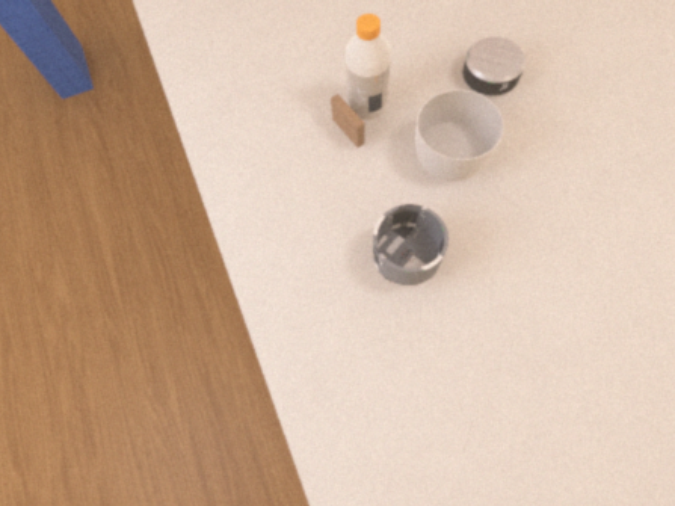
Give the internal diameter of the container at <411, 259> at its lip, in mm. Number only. 81
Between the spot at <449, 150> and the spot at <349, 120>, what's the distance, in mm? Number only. 147
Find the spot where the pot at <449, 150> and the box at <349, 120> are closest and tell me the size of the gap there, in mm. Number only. 69
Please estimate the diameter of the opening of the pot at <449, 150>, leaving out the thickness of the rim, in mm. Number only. 109
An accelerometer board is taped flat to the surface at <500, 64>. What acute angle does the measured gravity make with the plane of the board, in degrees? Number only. 90
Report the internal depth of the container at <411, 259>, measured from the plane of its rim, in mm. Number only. 47
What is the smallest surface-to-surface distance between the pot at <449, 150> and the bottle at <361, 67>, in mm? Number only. 63
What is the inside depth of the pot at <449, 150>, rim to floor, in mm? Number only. 55
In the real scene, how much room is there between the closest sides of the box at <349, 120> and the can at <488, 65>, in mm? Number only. 182
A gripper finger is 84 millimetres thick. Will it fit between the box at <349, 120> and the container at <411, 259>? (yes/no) Yes
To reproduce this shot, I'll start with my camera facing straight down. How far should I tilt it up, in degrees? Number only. 25
